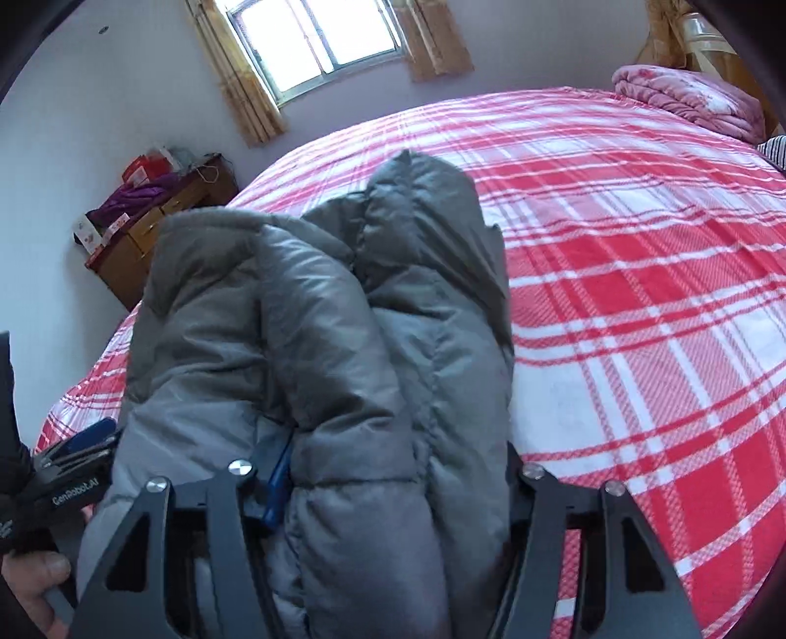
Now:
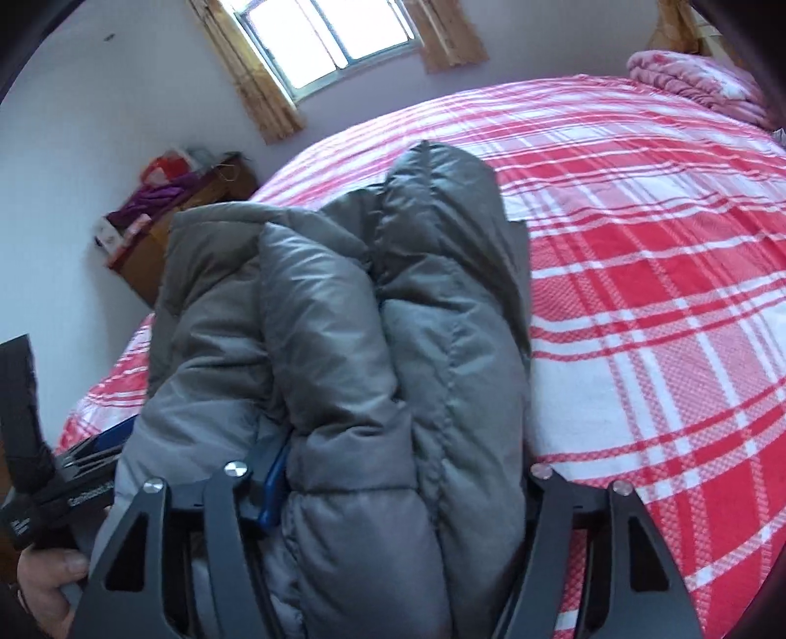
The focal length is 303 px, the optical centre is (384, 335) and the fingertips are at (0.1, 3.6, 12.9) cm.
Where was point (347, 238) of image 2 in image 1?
[337, 244]
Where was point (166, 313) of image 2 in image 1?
[151, 316]
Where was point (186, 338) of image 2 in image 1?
[178, 342]
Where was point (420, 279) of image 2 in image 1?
[404, 289]
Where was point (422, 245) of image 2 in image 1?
[405, 256]
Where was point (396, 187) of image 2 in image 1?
[378, 197]
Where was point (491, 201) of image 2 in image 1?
[470, 212]
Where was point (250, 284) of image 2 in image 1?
[242, 290]
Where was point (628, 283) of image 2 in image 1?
[601, 292]
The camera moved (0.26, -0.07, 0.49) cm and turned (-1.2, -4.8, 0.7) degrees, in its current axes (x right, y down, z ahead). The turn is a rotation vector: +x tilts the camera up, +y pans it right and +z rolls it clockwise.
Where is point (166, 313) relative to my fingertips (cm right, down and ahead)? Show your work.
Match in image 1: (151, 316)
Lens distortion: too large to triangulate
Estimated depth ≈ 14.7 cm
Right of the camera ≈ -13.1 cm
Down from the camera ≈ -1.3 cm
Offset = (right, down, depth) - fingertips = (-13.1, -1.3, 14.7) - (0.1, 3.6, 12.9) = (-13.2, -4.9, 1.8) cm
Is that point where the fingertips would close? no
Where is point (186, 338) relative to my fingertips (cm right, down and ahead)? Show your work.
Match in image 1: (178, 342)
Lens distortion: too large to triangulate
Estimated depth ≈ 11.8 cm
Right of the camera ≈ -9.1 cm
Down from the camera ≈ 0.2 cm
Offset = (right, down, depth) - fingertips = (-9.1, 0.2, 11.8) - (0.1, 3.6, 12.9) = (-9.2, -3.4, -1.1) cm
Is that point where the fingertips would close? no
